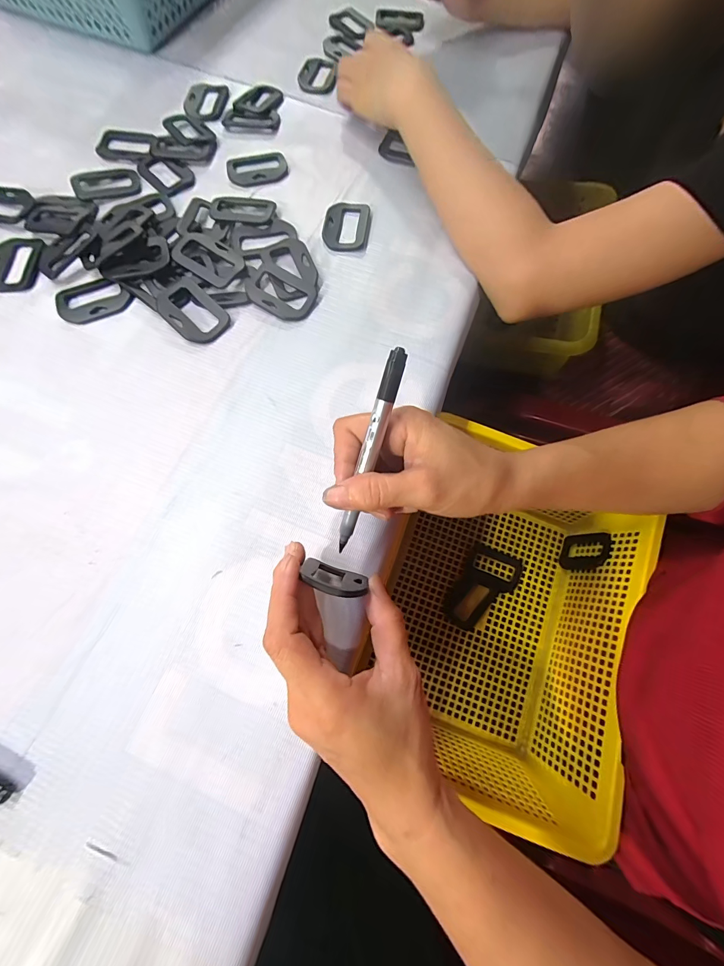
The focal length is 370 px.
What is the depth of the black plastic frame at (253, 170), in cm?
38.0
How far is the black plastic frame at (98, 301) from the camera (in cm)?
32.4
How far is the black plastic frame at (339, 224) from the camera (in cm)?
35.8
